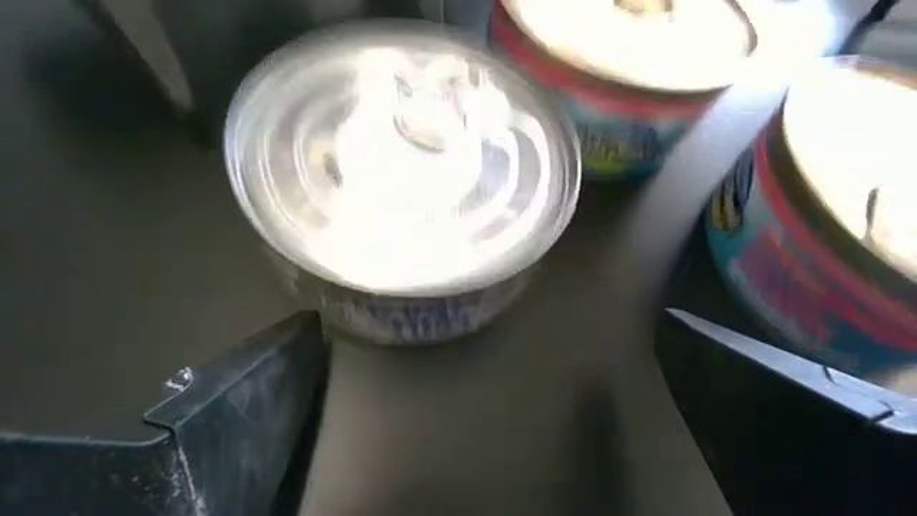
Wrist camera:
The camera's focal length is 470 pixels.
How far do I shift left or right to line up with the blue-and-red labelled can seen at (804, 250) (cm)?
8 to the right

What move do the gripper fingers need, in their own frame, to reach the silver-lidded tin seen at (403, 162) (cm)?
2 to the left, then 4 up, then 2 forward

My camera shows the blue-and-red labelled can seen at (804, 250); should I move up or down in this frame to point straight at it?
up

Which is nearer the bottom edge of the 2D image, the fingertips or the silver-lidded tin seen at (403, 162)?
the fingertips

